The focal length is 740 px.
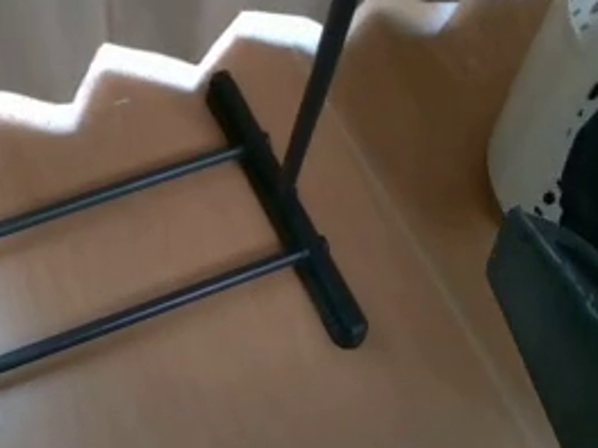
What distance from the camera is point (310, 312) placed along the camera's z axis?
0.906 metres

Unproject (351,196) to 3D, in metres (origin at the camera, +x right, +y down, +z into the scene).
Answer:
(0.064, -0.035, 1.001)

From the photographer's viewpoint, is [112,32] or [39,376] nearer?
[39,376]

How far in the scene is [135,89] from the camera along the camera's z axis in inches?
40.03

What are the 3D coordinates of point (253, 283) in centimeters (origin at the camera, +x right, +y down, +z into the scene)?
(-5.8, 7.2, 91.0)

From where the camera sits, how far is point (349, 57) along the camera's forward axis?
111.5 cm

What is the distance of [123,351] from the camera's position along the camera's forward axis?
0.834 meters

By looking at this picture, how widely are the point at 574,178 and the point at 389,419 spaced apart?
12.72 inches

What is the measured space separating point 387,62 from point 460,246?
0.304 meters

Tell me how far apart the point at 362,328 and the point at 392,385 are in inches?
2.92

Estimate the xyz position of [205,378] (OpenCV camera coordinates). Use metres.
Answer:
(-0.107, 0.176, 0.839)

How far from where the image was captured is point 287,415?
0.837m

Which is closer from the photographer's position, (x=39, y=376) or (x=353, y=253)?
(x=39, y=376)

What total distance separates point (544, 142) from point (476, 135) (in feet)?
0.718

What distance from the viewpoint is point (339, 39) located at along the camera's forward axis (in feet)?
2.313

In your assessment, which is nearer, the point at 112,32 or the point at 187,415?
the point at 187,415

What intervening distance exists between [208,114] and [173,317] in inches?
11.89

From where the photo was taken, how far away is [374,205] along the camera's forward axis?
999 millimetres

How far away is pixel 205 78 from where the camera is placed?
3.429 feet

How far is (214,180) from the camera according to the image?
3.189ft

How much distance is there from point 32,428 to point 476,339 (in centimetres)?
52.9
